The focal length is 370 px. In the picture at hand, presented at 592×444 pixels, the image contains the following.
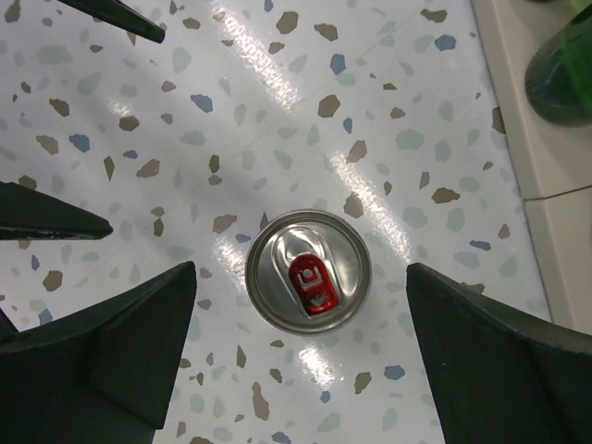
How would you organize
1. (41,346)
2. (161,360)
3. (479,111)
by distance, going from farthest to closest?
(479,111) → (161,360) → (41,346)

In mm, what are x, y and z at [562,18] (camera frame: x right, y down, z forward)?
(173, -139, 240)

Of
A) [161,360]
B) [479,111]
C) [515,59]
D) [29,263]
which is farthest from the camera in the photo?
[29,263]

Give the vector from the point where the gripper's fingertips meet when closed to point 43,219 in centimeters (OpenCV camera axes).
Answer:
(-11.3, -2.1, 0.9)

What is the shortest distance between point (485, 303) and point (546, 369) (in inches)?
1.37

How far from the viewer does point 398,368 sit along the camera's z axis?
28.2 centimetres

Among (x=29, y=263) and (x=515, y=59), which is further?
(x=29, y=263)

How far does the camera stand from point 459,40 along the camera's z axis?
0.883 ft

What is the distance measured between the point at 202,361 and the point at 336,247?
0.640ft

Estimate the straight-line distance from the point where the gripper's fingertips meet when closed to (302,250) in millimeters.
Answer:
9

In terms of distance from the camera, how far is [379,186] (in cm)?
27.6

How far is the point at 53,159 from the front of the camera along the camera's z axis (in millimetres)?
287

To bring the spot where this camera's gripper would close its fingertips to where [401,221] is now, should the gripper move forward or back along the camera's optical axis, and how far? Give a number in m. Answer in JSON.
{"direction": "forward", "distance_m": 0.127}

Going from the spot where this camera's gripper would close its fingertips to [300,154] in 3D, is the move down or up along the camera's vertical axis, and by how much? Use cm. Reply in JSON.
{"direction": "up", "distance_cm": 7.4}

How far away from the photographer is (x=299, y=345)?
0.284 meters

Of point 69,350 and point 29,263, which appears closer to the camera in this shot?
point 69,350

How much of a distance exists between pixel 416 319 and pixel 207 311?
19.3cm

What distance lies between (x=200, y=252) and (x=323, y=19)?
201 mm

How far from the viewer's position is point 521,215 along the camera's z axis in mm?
272

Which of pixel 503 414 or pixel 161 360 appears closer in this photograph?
pixel 503 414

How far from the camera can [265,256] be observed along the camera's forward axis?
0.492ft

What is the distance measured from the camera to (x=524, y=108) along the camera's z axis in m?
0.243

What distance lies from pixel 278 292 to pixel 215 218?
14.9 cm

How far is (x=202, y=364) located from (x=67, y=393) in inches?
9.20

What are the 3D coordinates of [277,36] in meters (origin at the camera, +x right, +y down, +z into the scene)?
(-0.020, -0.145, 0.275)

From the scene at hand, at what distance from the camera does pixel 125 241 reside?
28.7 centimetres

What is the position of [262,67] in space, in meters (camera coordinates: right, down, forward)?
(-0.031, -0.123, 0.277)
